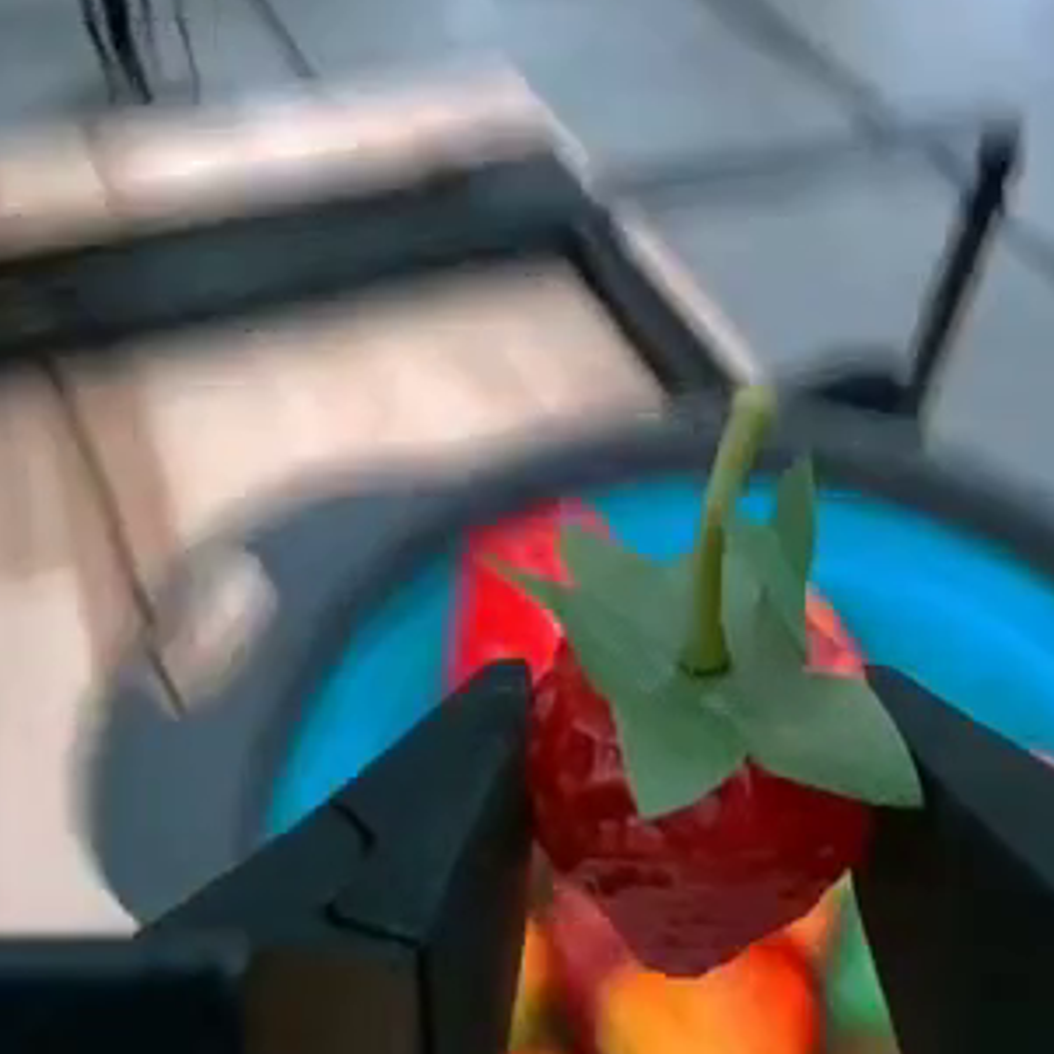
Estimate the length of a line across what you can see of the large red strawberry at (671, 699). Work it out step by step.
True size: about 2.7 cm
Endpoints: (530, 748), (844, 640)
Size in pixels = sqrt((844 - 530)^2 + (748 - 640)^2) = 332 px
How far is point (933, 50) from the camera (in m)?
2.709
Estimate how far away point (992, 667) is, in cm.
24.8
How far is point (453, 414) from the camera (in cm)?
44.2
